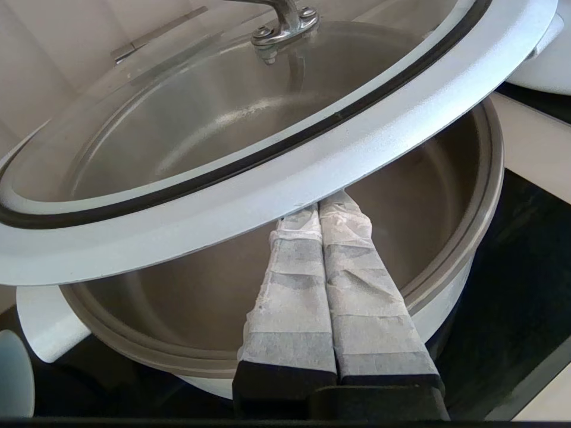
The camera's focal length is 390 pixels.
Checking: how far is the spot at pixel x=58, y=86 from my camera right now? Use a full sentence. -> In this image, the depth of the spot at pixel x=58, y=86 is roughly 15.8 in.
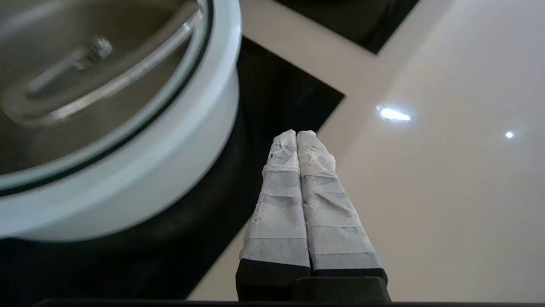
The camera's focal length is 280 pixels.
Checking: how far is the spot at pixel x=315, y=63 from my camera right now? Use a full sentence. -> In this image, the depth of the spot at pixel x=315, y=63 is roughly 14.5 in.
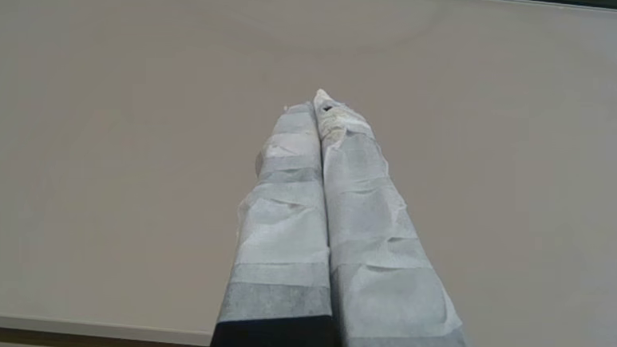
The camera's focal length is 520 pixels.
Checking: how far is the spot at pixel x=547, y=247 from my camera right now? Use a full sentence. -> In this image, the depth of the spot at pixel x=547, y=247 is roughly 10.0 in.
